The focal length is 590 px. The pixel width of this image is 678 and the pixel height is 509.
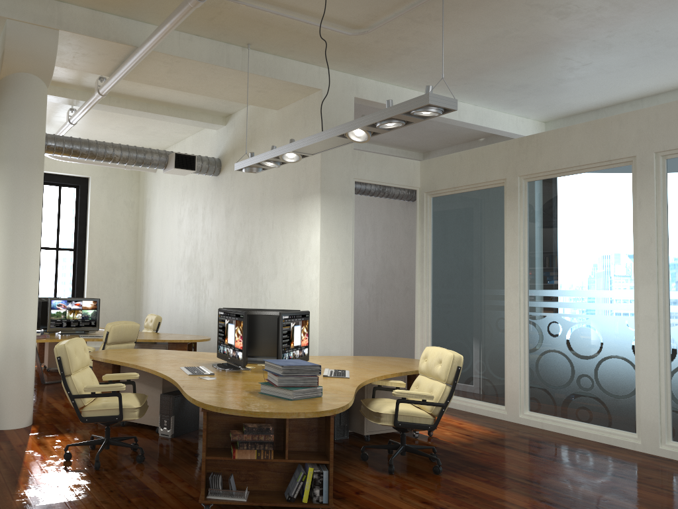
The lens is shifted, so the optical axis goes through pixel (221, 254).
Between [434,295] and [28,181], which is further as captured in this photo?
[434,295]

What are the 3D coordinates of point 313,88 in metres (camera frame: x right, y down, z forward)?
(1.20, -2.17, 7.68)

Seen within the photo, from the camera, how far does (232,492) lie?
3946mm

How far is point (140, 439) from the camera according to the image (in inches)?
226

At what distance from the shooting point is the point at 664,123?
5.74 m

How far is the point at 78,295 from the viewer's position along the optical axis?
13.2 m

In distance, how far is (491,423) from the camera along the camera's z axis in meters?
6.87

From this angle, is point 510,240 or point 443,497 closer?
point 443,497

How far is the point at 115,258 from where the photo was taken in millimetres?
13446

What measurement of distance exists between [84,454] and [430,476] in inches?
115

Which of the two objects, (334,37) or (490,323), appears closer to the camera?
(334,37)

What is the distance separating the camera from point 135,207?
13722 mm

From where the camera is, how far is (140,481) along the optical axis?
449 centimetres

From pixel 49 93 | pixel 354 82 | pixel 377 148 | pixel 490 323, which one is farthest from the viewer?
pixel 377 148

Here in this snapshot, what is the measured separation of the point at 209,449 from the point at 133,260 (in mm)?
9856

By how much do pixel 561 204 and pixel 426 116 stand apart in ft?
9.94

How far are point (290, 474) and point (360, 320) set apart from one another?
10.0m

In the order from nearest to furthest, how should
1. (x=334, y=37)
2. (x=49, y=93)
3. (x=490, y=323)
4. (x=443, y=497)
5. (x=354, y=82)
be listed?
1. (x=443, y=497)
2. (x=334, y=37)
3. (x=490, y=323)
4. (x=354, y=82)
5. (x=49, y=93)

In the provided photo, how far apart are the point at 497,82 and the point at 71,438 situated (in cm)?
713

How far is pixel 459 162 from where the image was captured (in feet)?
25.8

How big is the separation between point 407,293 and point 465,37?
22.0ft

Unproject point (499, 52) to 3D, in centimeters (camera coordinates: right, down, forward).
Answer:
(336, -245, 711)

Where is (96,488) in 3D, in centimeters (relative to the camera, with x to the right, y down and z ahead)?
(-92, 171, 430)
